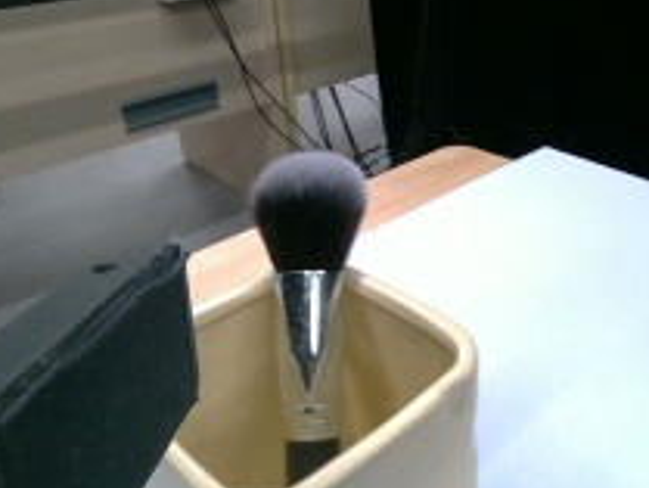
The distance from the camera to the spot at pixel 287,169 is 20.8 centimetres.
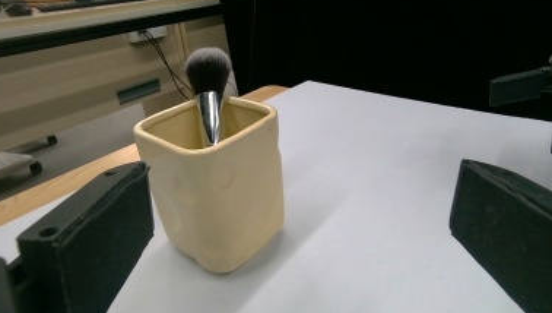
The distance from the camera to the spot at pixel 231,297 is 22.1 centimetres.
